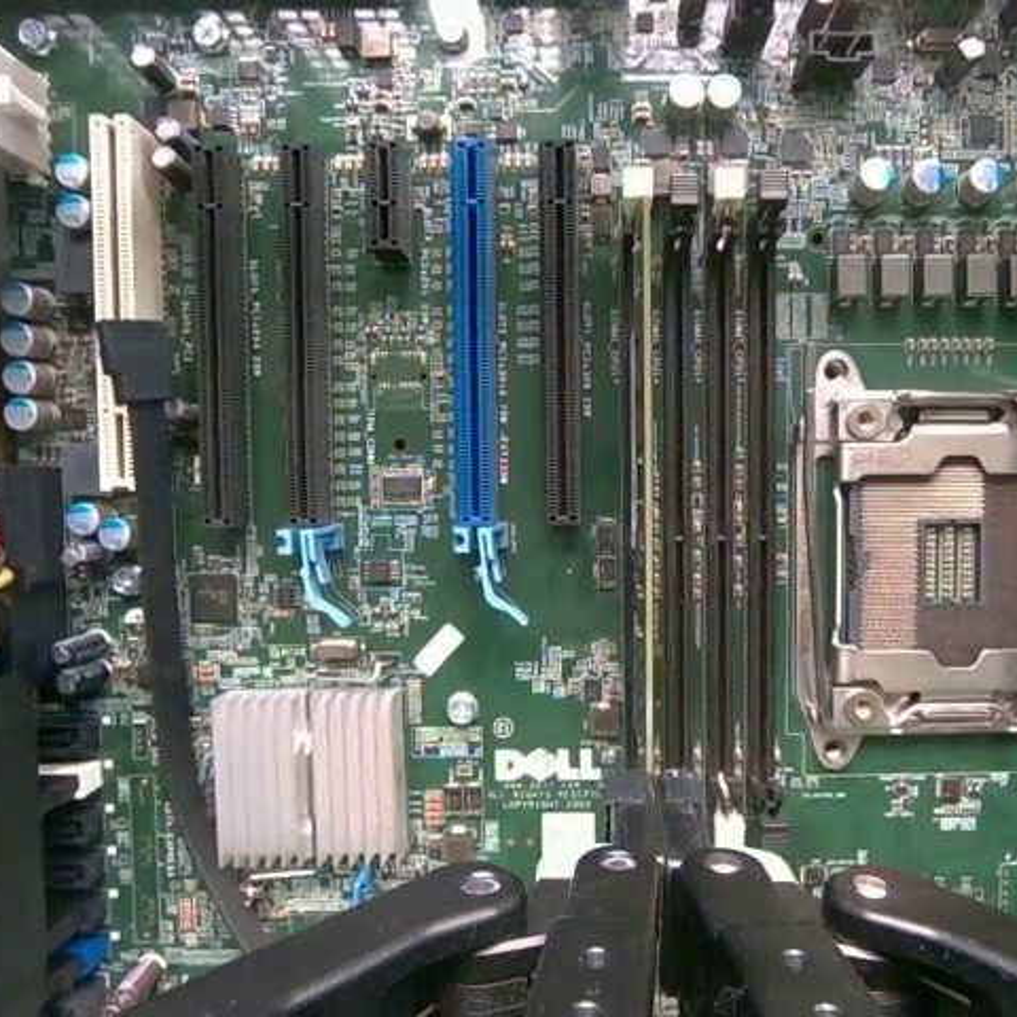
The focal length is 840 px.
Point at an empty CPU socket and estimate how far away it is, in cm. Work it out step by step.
Pixel: (954, 558)
Opposite edges: (947, 394), (950, 733)
Span in the image = √((950 − 947)² + (733 − 394)²) = 339 px
True span ≈ 8.4 cm
Distance = focal length × true span / span in the image = 840 × 8.4 / 339 = 20.8 cm
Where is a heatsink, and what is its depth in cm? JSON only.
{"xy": [310, 774], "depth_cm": 20.3}
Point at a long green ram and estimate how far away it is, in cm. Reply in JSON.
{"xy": [649, 488], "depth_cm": 19.0}
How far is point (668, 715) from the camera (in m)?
0.207
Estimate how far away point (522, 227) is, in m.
0.205
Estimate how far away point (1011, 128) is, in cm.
20.4
